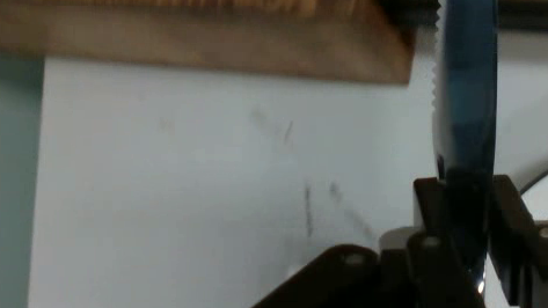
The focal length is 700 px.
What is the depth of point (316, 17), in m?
0.269
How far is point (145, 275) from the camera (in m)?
0.417
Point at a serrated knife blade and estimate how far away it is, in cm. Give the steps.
Location: (468, 56)
Edge pixels: (439, 17), (498, 20)
Apparent size = √((498 - 439)² + (20 - 17)²) = 59 px
Actual size ≈ 1.4 cm
Depth = focal length × actual size / apparent size = 700 × 1.4 / 59 = 16.6 cm
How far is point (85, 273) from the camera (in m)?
0.425
